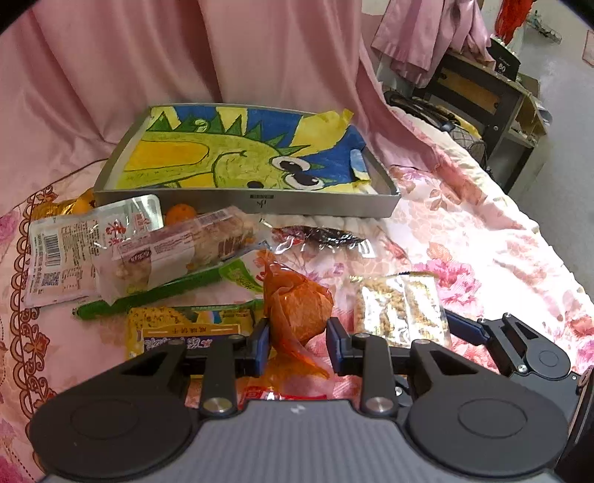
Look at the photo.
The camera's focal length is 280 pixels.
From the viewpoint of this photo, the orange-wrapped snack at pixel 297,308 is 13.9 centimetres away.
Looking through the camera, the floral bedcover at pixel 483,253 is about 36.0 centimetres away.
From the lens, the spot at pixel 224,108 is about 41.1 centimetres away.
